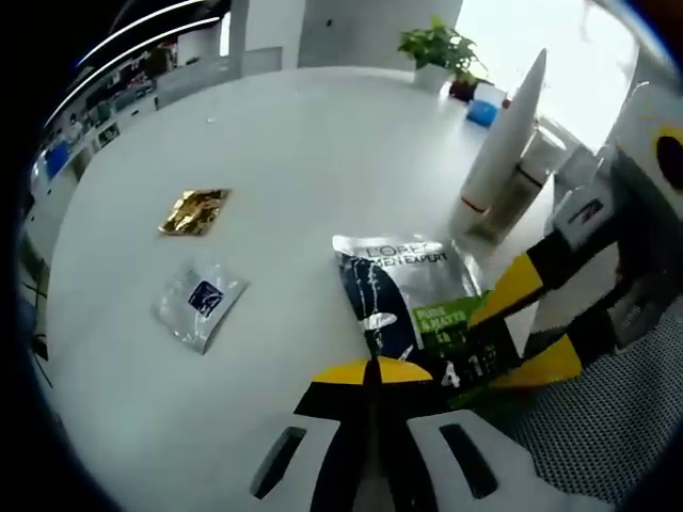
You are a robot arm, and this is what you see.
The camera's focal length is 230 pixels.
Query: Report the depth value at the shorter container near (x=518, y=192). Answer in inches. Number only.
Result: 5.9
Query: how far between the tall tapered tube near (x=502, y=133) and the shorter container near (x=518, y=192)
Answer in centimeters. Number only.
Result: 5.3
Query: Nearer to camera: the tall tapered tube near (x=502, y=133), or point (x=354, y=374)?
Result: point (x=354, y=374)
